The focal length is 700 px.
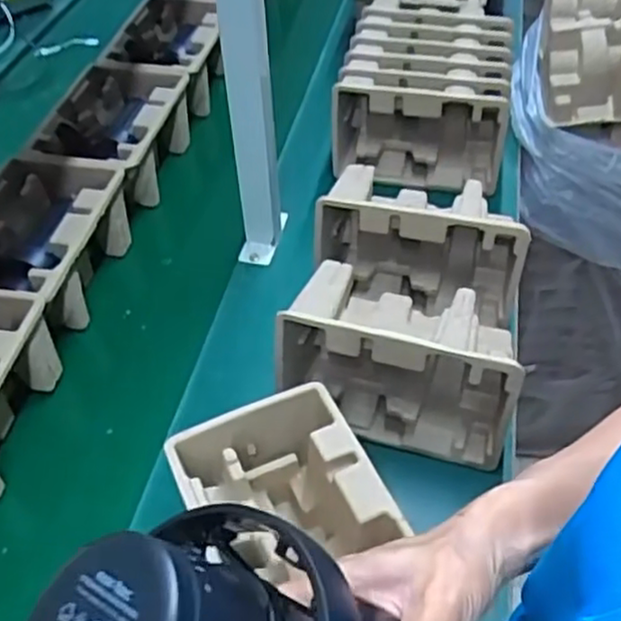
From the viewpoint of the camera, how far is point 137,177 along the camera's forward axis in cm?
90.2

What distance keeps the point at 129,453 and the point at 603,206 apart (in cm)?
73.7

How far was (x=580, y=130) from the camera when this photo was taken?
0.949 m

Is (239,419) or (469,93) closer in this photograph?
(239,419)

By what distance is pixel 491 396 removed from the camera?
68.2cm

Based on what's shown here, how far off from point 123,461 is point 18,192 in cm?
33.8

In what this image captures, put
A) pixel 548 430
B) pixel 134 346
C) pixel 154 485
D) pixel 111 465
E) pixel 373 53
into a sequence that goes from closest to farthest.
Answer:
pixel 154 485, pixel 111 465, pixel 134 346, pixel 373 53, pixel 548 430

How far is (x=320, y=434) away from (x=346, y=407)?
4.84 inches

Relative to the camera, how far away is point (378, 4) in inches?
41.31

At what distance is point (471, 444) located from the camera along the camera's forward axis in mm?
674

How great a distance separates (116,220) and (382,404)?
404mm

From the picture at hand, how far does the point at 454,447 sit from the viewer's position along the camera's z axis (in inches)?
26.54

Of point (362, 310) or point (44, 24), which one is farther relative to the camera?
point (44, 24)

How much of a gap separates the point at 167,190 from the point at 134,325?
0.814 ft

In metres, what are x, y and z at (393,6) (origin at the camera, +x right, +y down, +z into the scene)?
(0.125, -0.453, 1.049)

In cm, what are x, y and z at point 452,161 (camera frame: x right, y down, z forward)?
(20.0, -20.9, 97.7)

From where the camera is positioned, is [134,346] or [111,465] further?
[134,346]

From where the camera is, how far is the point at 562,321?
120.9 centimetres

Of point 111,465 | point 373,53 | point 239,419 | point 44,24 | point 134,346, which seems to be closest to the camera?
point 239,419

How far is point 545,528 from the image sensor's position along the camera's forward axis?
35.6cm

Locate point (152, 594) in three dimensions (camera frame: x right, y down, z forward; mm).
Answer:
(-43, 77, 192)

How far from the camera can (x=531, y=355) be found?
4.189ft

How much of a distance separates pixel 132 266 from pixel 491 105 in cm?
49.7
